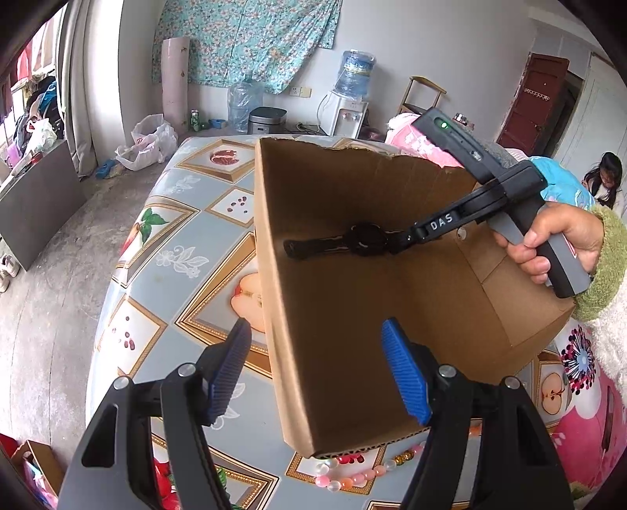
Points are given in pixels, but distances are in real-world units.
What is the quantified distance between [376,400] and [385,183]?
21.6cm

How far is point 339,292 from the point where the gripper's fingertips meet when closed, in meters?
0.094

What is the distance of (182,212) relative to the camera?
0.268 m

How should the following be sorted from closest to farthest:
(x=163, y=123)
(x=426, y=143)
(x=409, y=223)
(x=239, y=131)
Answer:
(x=409, y=223)
(x=426, y=143)
(x=163, y=123)
(x=239, y=131)

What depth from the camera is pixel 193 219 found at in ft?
0.870

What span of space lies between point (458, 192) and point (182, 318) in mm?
349

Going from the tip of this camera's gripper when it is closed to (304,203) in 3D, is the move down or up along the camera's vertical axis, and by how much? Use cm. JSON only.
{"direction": "up", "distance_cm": 9.8}

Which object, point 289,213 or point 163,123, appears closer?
point 289,213

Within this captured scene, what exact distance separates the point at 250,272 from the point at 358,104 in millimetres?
1831

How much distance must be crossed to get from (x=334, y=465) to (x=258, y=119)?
166.8cm

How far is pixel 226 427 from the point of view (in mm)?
140

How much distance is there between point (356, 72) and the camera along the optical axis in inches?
52.15

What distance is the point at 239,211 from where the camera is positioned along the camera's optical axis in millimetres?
288

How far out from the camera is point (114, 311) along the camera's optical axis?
174 mm

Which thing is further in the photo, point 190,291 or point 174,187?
point 174,187

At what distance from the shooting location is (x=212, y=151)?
0.381m

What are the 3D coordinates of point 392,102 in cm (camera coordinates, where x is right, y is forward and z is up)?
(69.5, 171.9, 144.1)

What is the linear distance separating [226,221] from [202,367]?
0.230 m

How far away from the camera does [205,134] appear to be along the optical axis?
145.9 centimetres

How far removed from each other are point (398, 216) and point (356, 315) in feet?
0.480

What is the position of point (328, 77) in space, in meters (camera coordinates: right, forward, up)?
(0.119, 1.505, 1.503)

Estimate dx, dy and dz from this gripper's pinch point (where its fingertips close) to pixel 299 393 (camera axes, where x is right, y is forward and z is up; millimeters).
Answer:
(-4, -60, -7)

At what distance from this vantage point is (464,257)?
29.9cm

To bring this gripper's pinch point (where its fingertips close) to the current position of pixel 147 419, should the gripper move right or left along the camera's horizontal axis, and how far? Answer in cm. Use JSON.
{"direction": "left", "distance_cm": 5.3}

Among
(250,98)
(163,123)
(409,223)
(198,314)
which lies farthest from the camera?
(250,98)

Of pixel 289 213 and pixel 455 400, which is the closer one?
pixel 455 400

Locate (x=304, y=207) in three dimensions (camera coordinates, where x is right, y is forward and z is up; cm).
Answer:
(-1.0, 25.1, 6.0)
